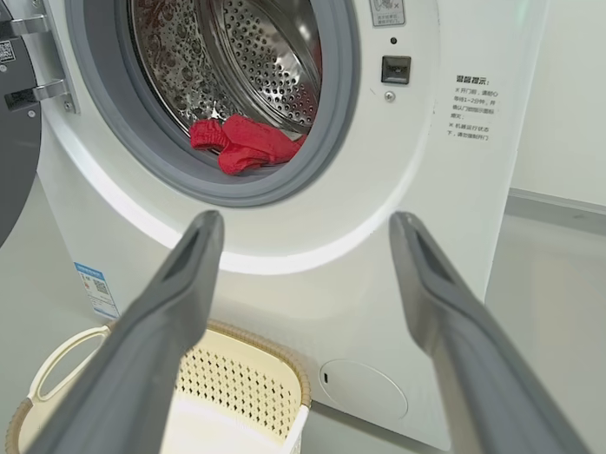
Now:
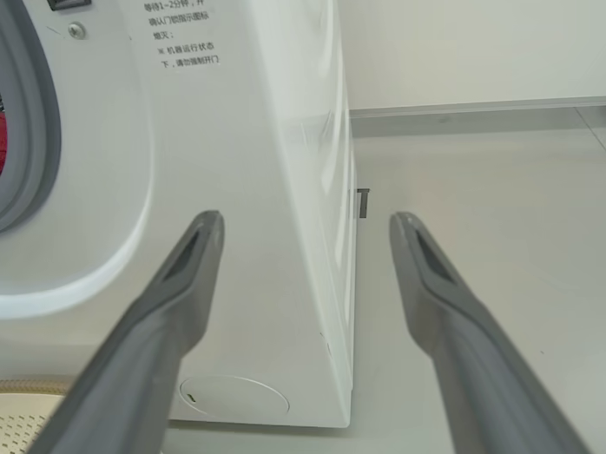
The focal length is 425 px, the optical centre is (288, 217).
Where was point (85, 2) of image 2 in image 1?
[404, 82]
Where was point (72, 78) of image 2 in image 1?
[368, 123]
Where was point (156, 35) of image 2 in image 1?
[453, 114]
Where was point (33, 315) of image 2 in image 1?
[245, 272]
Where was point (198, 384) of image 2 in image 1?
[339, 366]
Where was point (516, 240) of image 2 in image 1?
out of view
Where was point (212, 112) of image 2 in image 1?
[465, 170]
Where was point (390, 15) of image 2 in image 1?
[557, 111]
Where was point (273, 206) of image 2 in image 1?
[477, 244]
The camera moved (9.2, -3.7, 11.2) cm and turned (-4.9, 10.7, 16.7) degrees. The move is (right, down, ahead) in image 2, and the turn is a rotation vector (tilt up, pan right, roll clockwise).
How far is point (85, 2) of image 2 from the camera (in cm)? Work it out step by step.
In image 1: (404, 82)
Lens distortion: small
Corrected for the turn = (404, 82) rotated by (4.9, -10.7, -16.7) degrees = (277, 28)
Disparity in x = 277 − 85 = 192 px
Pixels from centre = 277 − 288 = -11 px
Depth = (focal length × move right − pixels from centre × move ahead) ÷ disparity = (425 × 9.2 − (-11) × 11.2) ÷ 192 = (3910 − (-123.2)) ÷ 192 = 4033.2 ÷ 192 = 21.0 cm
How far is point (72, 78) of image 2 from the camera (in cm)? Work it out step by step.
In image 1: (368, 123)
Lens distortion: small
Corrected for the turn = (368, 123) rotated by (4.9, -10.7, -16.7) degrees = (254, 78)
Disparity in x = 254 − 72 = 182 px
Pixels from centre = 254 − 288 = -34 px
Depth = (focal length × move right − pixels from centre × move ahead) ÷ disparity = (425 × 9.2 − (-34) × 11.2) ÷ 182 = (3910 − (-380.8)) ÷ 182 = 4290.8 ÷ 182 = 23.6 cm
